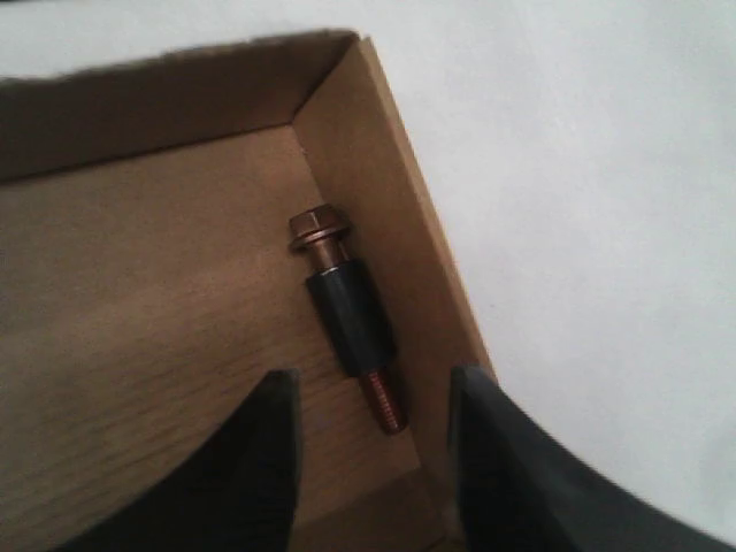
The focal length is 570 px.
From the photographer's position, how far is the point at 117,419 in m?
0.15

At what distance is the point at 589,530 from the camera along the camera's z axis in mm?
63

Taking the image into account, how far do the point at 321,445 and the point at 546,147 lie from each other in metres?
0.15

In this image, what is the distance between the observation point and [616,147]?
25.4 cm

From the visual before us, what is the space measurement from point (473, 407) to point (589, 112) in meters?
0.19

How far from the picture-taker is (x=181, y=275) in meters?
0.17

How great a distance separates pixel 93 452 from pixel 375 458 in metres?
0.08

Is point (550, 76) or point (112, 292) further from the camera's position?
point (550, 76)

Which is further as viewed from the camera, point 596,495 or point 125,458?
point 125,458

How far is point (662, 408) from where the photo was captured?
23.0cm

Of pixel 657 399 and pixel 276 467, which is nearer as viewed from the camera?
pixel 276 467

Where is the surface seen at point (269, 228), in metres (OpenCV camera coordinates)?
(-0.031, -0.007, 0.180)

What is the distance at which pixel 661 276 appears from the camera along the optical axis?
24.8 cm

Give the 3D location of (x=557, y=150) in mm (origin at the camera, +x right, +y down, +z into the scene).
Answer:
(78, -42, 237)

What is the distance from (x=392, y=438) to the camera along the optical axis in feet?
0.61

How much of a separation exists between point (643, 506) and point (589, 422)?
155mm

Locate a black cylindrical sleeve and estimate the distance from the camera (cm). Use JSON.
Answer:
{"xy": [351, 316], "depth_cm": 17.1}

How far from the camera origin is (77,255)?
0.15 m
